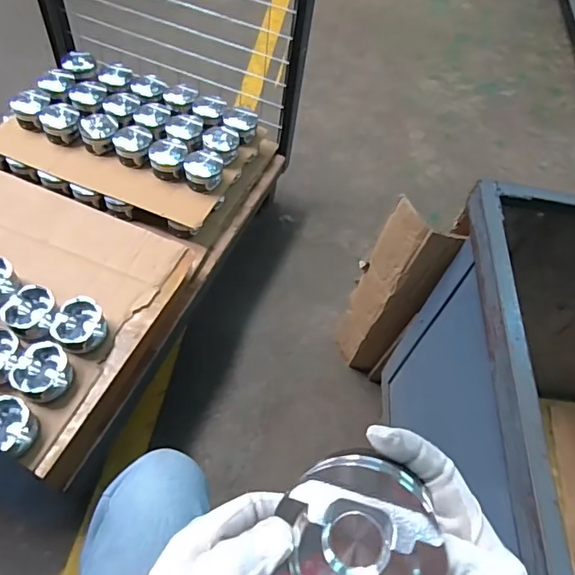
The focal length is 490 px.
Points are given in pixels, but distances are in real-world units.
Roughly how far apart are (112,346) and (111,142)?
1.706 feet

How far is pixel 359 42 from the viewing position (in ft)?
6.403

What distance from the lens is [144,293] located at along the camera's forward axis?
3.113 ft

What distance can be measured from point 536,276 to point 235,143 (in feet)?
2.458

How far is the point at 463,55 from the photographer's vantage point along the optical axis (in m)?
2.044

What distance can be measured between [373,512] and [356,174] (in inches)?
57.03

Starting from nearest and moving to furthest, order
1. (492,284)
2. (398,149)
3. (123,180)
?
(492,284) < (123,180) < (398,149)

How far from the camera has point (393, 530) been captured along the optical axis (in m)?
0.231

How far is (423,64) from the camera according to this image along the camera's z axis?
1981mm

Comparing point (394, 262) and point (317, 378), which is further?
point (317, 378)

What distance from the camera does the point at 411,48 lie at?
2035mm

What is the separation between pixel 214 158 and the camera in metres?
1.091

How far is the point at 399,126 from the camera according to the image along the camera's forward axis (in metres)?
1.743

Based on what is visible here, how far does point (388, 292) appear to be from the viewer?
839mm

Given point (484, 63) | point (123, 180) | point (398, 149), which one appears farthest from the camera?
point (484, 63)

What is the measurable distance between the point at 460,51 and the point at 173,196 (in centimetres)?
159.5

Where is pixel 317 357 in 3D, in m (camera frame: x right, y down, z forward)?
(0.074, 0.171, 1.198)

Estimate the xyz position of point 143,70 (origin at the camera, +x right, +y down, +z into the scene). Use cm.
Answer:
(-37.3, -56.2, 127.2)

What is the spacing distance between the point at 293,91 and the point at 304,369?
66.4 cm

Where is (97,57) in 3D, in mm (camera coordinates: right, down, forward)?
(-496, -601, 1283)

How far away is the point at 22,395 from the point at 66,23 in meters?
1.033

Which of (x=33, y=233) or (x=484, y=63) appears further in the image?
(x=484, y=63)

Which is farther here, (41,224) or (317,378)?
(317,378)
